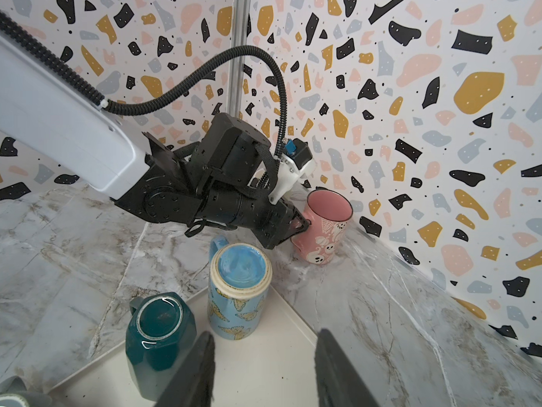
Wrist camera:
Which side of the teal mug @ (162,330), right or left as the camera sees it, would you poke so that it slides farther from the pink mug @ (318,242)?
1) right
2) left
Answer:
1
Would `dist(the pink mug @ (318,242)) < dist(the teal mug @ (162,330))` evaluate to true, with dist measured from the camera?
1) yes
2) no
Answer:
2
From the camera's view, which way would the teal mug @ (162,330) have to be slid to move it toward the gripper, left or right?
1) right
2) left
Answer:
1
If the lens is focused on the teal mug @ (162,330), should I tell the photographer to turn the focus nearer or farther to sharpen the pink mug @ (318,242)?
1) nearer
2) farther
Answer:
2
